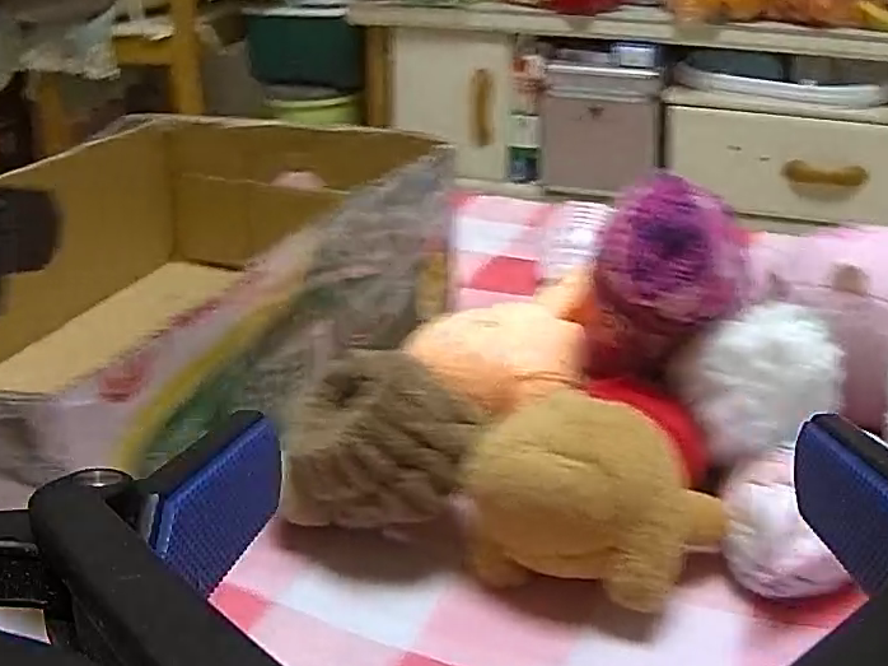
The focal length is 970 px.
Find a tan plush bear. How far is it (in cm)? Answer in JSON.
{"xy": [576, 492], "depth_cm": 25.6}
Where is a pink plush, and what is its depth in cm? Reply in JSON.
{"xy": [881, 284], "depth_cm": 32.6}
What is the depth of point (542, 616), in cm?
27.7
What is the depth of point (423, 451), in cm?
27.6
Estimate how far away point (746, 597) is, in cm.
28.3
